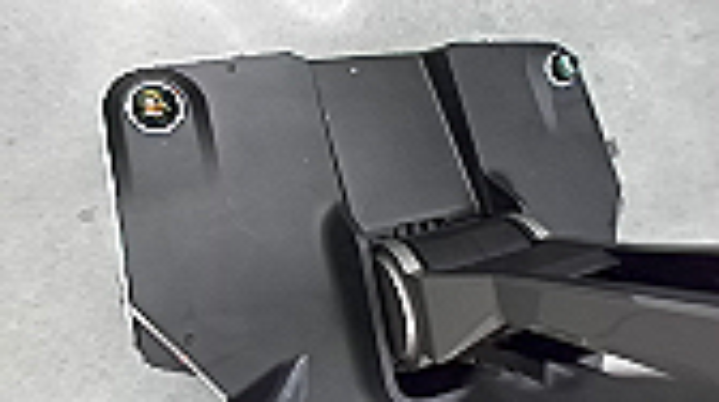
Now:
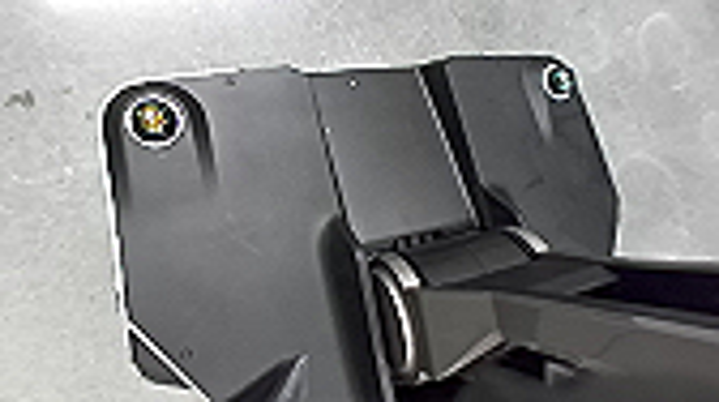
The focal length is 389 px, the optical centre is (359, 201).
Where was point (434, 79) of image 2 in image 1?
[435, 65]
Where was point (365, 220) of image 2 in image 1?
[366, 206]
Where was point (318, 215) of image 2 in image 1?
[320, 203]
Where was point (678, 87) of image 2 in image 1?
[682, 75]
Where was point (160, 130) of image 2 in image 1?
[160, 115]
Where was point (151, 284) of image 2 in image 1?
[154, 270]
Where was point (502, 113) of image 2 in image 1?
[505, 99]
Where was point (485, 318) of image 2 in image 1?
[487, 301]
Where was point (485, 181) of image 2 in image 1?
[486, 166]
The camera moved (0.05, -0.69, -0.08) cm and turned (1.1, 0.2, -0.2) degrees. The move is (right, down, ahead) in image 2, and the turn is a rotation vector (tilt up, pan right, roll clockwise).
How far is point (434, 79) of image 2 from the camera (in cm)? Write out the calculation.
In image 1: (435, 65)
Lens distortion: small
Without the rotation = (435, 65) rotated by (-1.1, -0.2, 0.2) degrees = (434, 74)
Disparity in y = 74 - 79 = -5 px, too small to triangulate
Depth ≈ 55.8 cm
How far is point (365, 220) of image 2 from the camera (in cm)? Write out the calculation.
In image 1: (366, 206)
Lens distortion: small
Without the rotation = (366, 206) rotated by (-1.1, -0.2, 0.2) degrees = (365, 213)
Disparity in y = 213 - 220 = -7 px, too small to triangulate
Depth ≈ 48.0 cm
